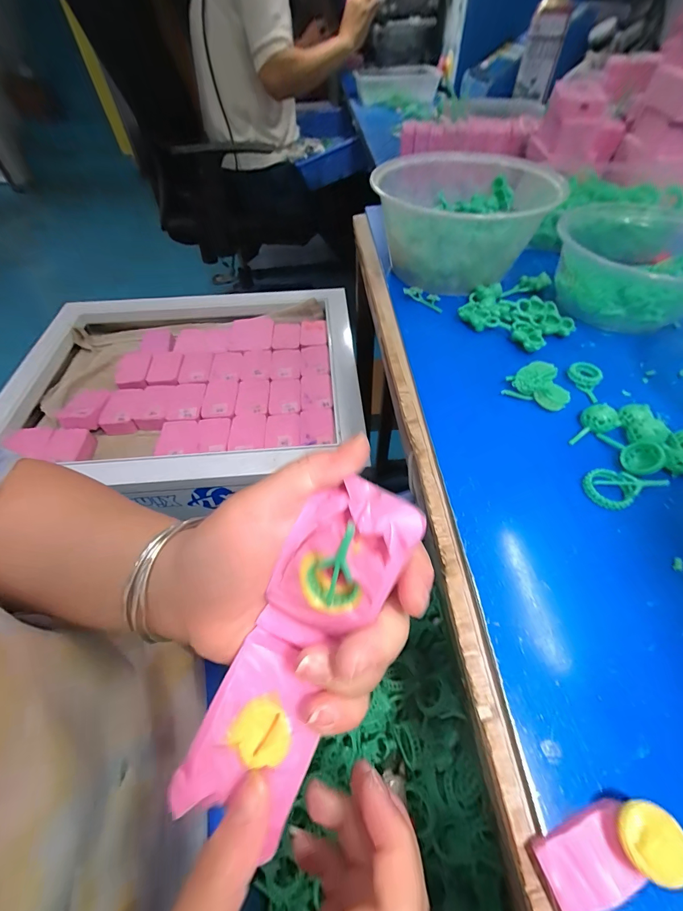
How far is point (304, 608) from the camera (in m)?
0.126
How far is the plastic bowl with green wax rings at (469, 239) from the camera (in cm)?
34.8
